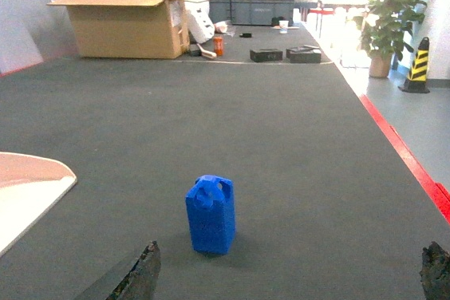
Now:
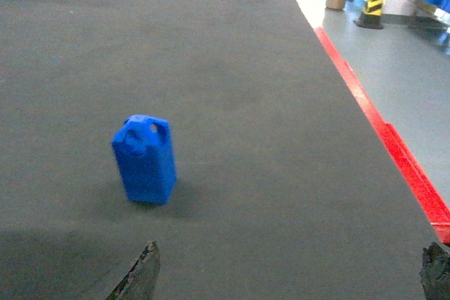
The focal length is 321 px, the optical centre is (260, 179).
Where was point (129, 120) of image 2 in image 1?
[200, 179]
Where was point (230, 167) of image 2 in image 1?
[283, 223]
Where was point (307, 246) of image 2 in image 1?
[359, 299]
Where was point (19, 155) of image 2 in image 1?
[106, 209]
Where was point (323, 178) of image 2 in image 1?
[373, 234]
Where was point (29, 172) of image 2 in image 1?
[113, 224]
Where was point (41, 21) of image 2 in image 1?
[125, 102]
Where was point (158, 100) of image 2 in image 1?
[219, 163]
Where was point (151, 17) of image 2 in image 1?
[213, 94]
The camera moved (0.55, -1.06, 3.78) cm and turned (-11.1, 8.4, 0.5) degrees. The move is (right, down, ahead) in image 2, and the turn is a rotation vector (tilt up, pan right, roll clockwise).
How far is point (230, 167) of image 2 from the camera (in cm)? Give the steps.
Same point in image 1: (283, 223)
Lens distortion: small
Corrected for the turn = (283, 223) rotated by (11.1, -8.4, -0.5) degrees = (236, 160)
Disparity in y = 160 - 167 = -7 px, too small to triangulate
Estimated depth ~ 40.9 cm
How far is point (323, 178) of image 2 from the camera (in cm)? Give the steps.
Same point in image 1: (373, 234)
Lens distortion: small
Corrected for the turn = (373, 234) rotated by (11.1, -8.4, -0.5) degrees = (321, 170)
Disparity in y = 170 - 178 = -8 px, too small to triangulate
Estimated depth ~ 41.1 cm
